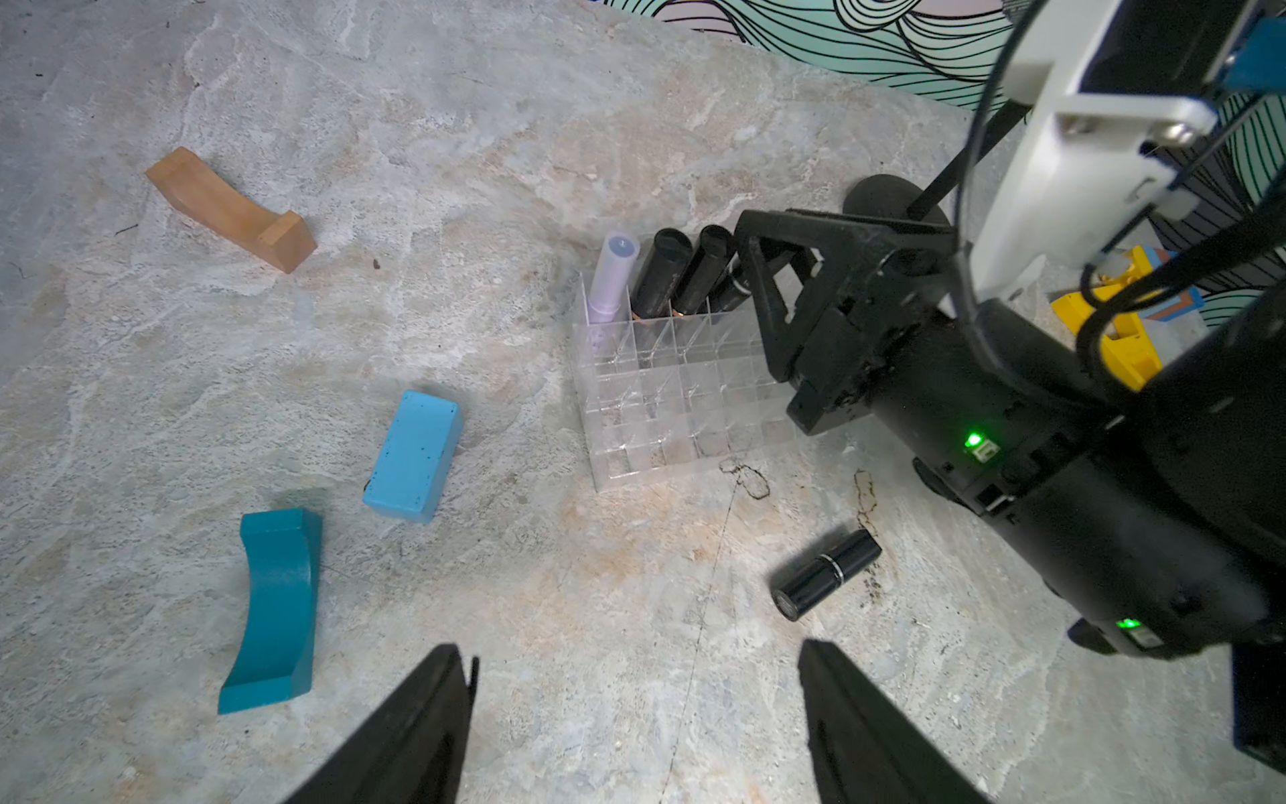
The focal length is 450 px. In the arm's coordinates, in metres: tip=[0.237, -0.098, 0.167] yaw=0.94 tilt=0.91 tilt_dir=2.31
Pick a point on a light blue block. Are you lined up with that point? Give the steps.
Light blue block: pixel (414, 456)
Going straight down, the gripper lands at: (557, 640)
Offset right in the picture ≈ -0.079 m
Offset up in the picture ≈ 0.078 m
Picture right, in the arm's axes = (cos(yaw), sin(yaw)) = (cos(0.94), sin(0.94)) = (0.590, 0.808)
Picture up, in the arm's axes = (-sin(yaw), cos(yaw)) = (-0.808, 0.590)
Move = offset right × picture right + offset up × picture up = -0.079 × (0.590, 0.808) + 0.078 × (-0.808, 0.590) = (-0.110, -0.018) m
Goal = tip + move = (0.237, -0.098) + (-0.110, -0.018) = (0.127, -0.116) m
Distance to move = √((-0.110)² + (-0.018)²) = 0.111 m
Lined up (within 0.02 m)? 0.111 ≥ 0.02, so no
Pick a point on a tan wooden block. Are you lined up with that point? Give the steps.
Tan wooden block: pixel (230, 210)
Going straight down, the gripper lands at: (557, 640)
Offset right in the picture ≈ -0.204 m
Offset up in the picture ≈ 0.211 m
Picture right, in the arm's axes = (cos(yaw), sin(yaw)) = (cos(0.94), sin(0.94)) = (0.590, 0.808)
Picture up, in the arm's axes = (-sin(yaw), cos(yaw)) = (-0.808, 0.590)
Move = offset right × picture right + offset up × picture up = -0.204 × (0.590, 0.808) + 0.211 × (-0.808, 0.590) = (-0.291, -0.040) m
Goal = tip + move = (0.237, -0.098) + (-0.291, -0.040) = (-0.054, -0.138) m
Distance to move = √((-0.291)² + (-0.040)²) = 0.294 m
Lined up (within 0.02 m)? 0.294 ≥ 0.02, so no
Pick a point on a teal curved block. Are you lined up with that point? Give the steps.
Teal curved block: pixel (274, 612)
Going straight down, the gripper lands at: (557, 640)
Offset right in the picture ≈ -0.128 m
Offset up in the picture ≈ 0.011 m
Picture right, in the arm's axes = (cos(yaw), sin(yaw)) = (cos(0.94), sin(0.94)) = (0.590, 0.808)
Picture up, in the arm's axes = (-sin(yaw), cos(yaw)) = (-0.808, 0.590)
Move = offset right × picture right + offset up × picture up = -0.128 × (0.590, 0.808) + 0.011 × (-0.808, 0.590) = (-0.084, -0.097) m
Goal = tip + move = (0.237, -0.098) + (-0.084, -0.097) = (0.153, -0.195) m
Distance to move = √((-0.084)² + (-0.097)²) = 0.128 m
Lined up (within 0.02 m)? 0.128 ≥ 0.02, so no
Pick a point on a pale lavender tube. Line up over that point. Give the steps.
Pale lavender tube: pixel (611, 279)
Going straight down, the gripper lands at: (557, 640)
Offset right in the picture ≈ 0.011 m
Offset up in the picture ≈ 0.170 m
Picture right, in the arm's axes = (cos(yaw), sin(yaw)) = (cos(0.94), sin(0.94)) = (0.590, 0.808)
Picture up, in the arm's axes = (-sin(yaw), cos(yaw)) = (-0.808, 0.590)
Move = offset right × picture right + offset up × picture up = 0.011 × (0.590, 0.808) + 0.170 × (-0.808, 0.590) = (-0.131, 0.109) m
Goal = tip + move = (0.237, -0.098) + (-0.131, 0.109) = (0.106, 0.011) m
Distance to move = √((-0.131)² + 0.109²) = 0.170 m
Lined up already (within 0.02 m)? 0.170 ≥ 0.02, so no
